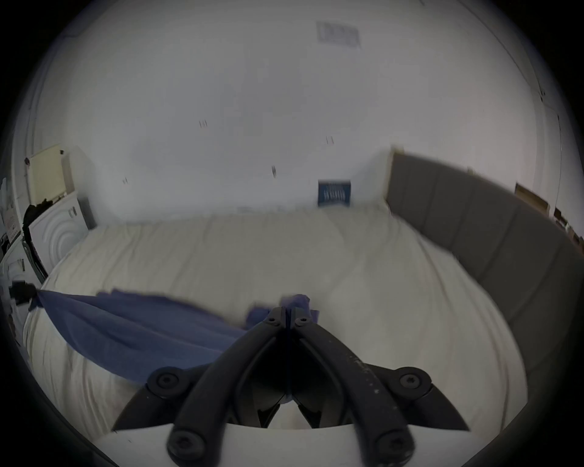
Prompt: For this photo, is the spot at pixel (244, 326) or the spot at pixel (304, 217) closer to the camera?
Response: Closer: the spot at pixel (244, 326)

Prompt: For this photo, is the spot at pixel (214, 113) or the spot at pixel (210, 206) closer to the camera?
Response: Closer: the spot at pixel (214, 113)

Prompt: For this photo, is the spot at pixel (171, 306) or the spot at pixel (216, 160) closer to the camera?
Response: Closer: the spot at pixel (171, 306)

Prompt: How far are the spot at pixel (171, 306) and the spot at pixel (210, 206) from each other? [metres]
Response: It comes to 0.672 metres.

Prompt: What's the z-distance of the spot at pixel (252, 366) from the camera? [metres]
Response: I'd estimate 0.054 metres.

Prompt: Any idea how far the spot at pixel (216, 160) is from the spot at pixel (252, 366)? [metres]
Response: I'd say 0.898 metres.

